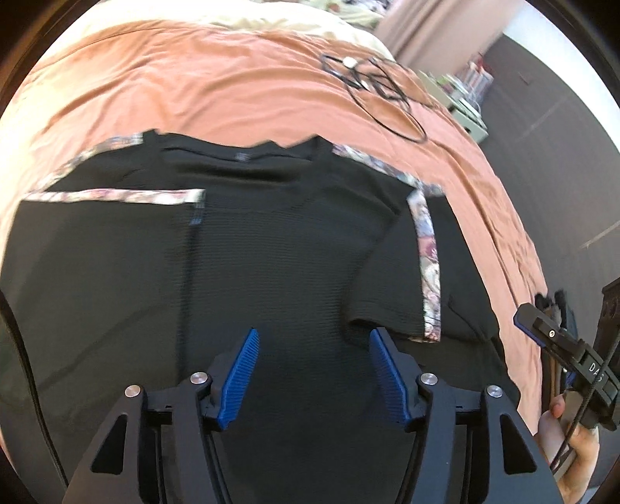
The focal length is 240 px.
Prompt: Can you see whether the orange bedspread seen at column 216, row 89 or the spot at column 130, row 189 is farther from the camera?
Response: The orange bedspread seen at column 216, row 89

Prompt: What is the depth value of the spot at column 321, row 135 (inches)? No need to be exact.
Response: 10 inches

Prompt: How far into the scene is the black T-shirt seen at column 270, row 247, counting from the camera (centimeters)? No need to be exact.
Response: 17 centimeters

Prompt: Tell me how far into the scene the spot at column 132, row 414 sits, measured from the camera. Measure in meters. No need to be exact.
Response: 0.05 meters

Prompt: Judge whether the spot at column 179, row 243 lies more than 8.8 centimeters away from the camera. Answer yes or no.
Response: Yes

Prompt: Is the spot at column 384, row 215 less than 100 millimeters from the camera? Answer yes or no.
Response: No

